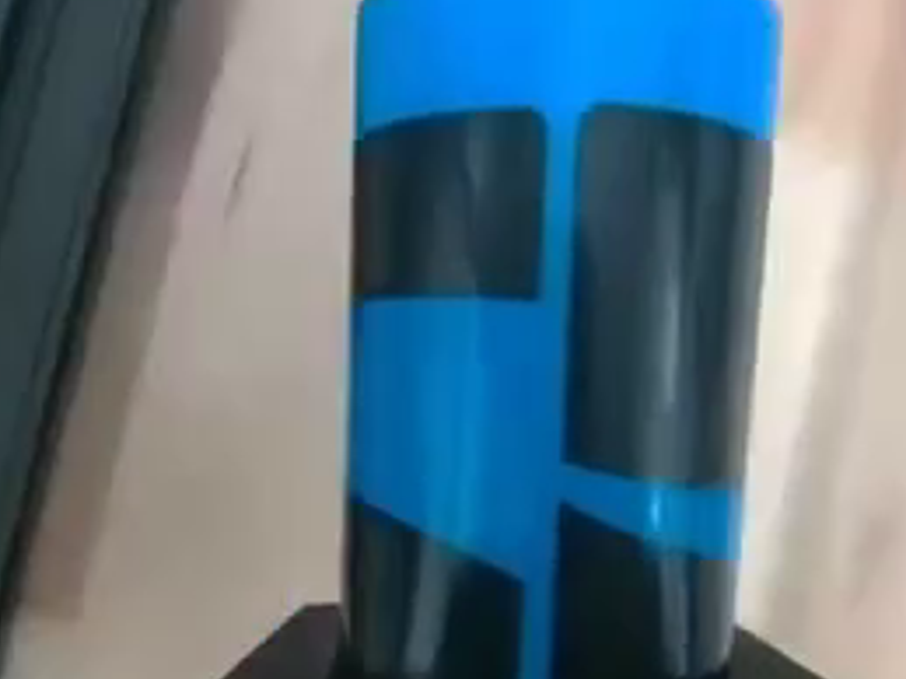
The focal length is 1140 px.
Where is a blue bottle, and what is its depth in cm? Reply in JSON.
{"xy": [571, 29], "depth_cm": 7.9}
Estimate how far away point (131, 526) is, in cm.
14.1
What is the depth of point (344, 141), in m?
0.144
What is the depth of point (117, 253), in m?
0.141
